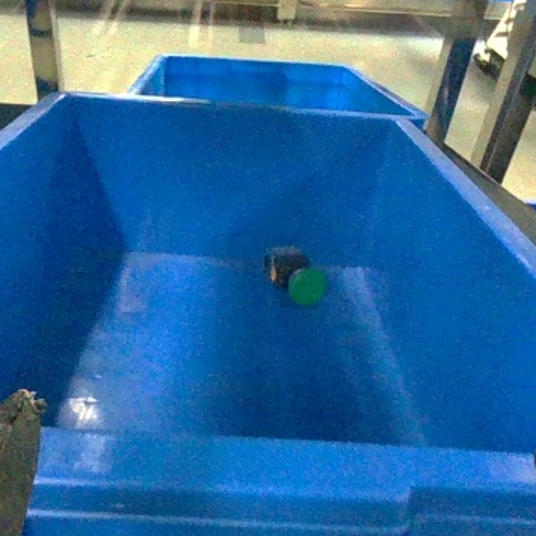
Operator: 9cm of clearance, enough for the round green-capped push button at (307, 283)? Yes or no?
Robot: yes
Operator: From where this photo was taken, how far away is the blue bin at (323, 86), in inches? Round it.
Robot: 39in
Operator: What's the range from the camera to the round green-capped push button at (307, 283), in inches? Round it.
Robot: 24in
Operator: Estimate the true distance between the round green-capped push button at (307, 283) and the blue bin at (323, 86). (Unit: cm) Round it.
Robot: 52cm
